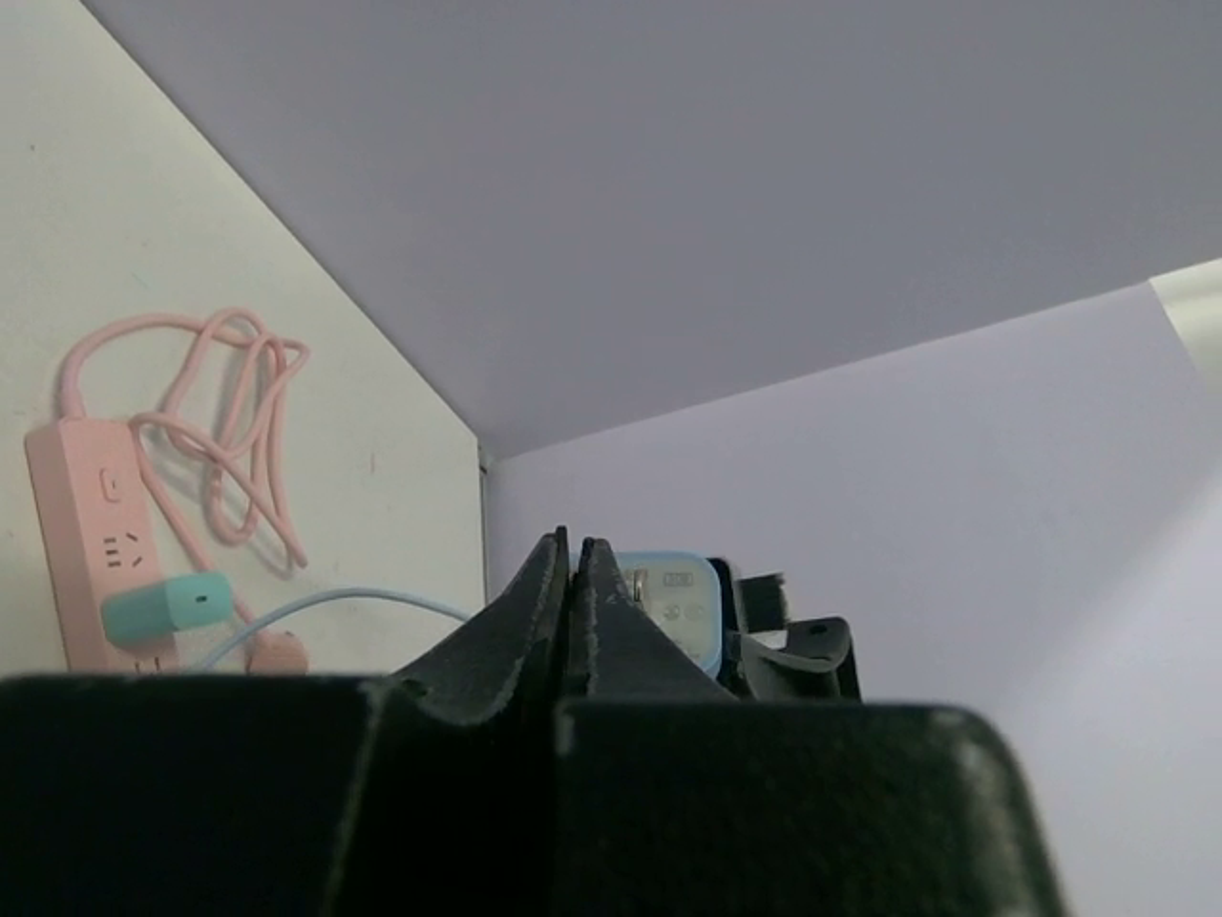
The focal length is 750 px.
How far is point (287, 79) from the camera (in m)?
0.56
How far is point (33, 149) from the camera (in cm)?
43.6
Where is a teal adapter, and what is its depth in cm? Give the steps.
Pixel: (163, 610)
Opposite edges: (159, 581), (175, 634)
Apparent size = sqrt((175 - 159)**2 + (634 - 581)**2) = 55 px
Actual size ~ 2.8 cm
Distance from the camera = focal length * actual size / apparent size = 750 * 2.8 / 55 = 38.2 cm
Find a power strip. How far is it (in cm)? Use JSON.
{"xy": [77, 526], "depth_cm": 37.8}
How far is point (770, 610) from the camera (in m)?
0.30
